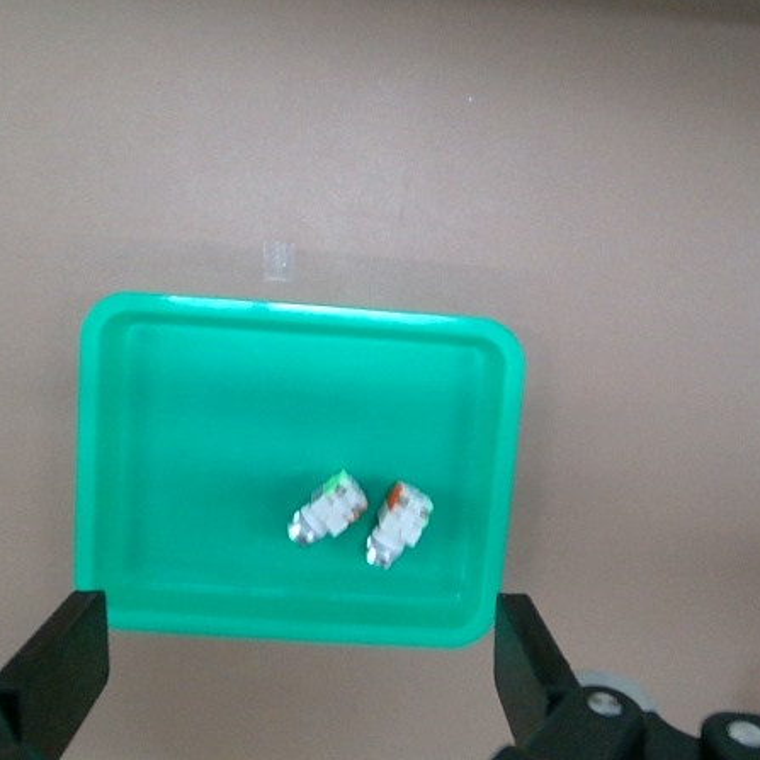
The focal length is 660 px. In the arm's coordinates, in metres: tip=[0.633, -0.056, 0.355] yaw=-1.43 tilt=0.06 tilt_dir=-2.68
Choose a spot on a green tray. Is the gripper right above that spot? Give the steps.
Green tray: at (221, 407)
Spot straight below the gripper: (324, 372)
Gap right in the picture ≈ -0.083 m
Gap up in the picture ≈ -0.026 m
Picture right, in the arm's axes = (cos(yaw), sin(yaw)) = (cos(-1.43), sin(-1.43)) = (0.140, -0.990)
Picture up, in the arm's axes = (-sin(yaw), cos(yaw)) = (0.990, 0.140)
Move = gap right * picture right + gap up * picture up = -0.083 * (0.140, -0.990) + (-0.026) * (0.990, 0.140) = (-0.037, 0.079) m
New position = tip + move = (0.633, -0.056) + (-0.037, 0.079) = (0.596, 0.023) m
Distance to move = sqrt((-0.037)^2 + 0.079^2) = 0.087 m
Lined up (within 0.02 m)? 0.087 >= 0.02, so no
